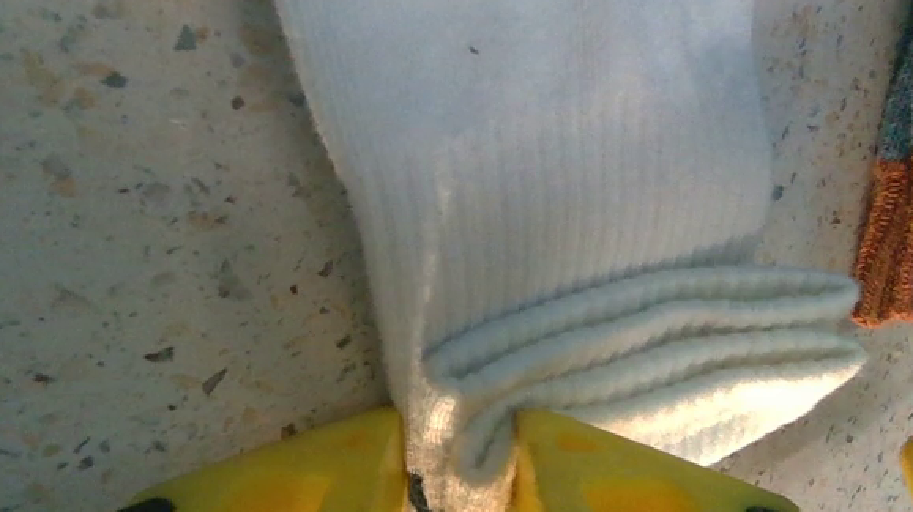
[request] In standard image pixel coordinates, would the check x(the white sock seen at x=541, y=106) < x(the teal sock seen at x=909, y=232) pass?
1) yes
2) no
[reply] 1) yes
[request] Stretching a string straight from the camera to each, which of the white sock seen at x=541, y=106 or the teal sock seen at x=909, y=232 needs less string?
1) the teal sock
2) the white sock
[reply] 2) the white sock
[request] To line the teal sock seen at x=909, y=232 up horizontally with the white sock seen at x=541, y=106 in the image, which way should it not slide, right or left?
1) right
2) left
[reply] 1) right
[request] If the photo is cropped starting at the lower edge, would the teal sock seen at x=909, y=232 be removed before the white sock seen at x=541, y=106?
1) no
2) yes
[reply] 2) yes
